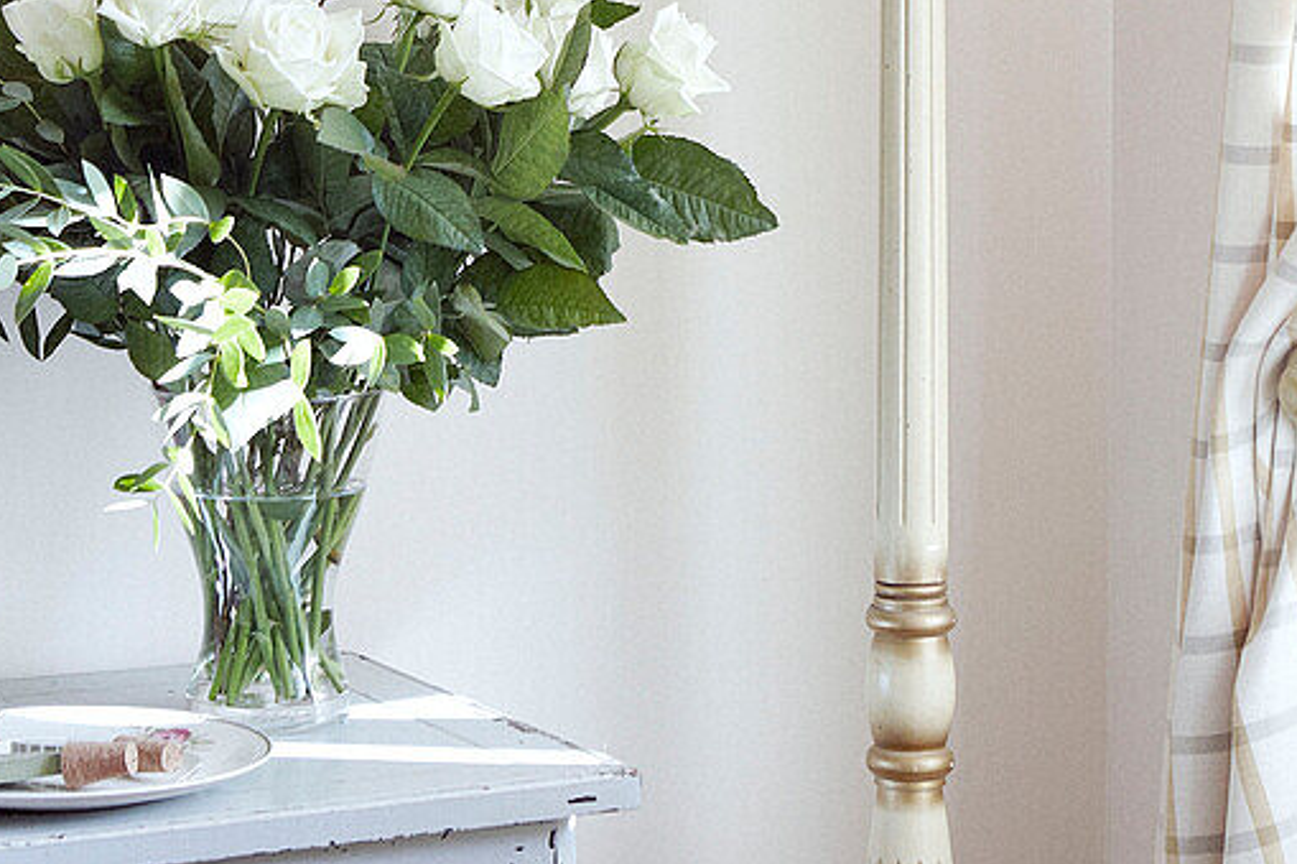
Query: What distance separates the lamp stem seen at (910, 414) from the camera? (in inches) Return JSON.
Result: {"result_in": 89.6}
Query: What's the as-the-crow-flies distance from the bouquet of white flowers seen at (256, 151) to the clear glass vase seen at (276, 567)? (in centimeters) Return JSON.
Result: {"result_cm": 21.2}
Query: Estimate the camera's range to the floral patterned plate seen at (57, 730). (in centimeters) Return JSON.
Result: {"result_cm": 211.2}
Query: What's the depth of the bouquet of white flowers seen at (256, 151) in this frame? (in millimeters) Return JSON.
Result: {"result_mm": 2112}
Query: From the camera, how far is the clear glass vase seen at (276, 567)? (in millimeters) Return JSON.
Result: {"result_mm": 2126}
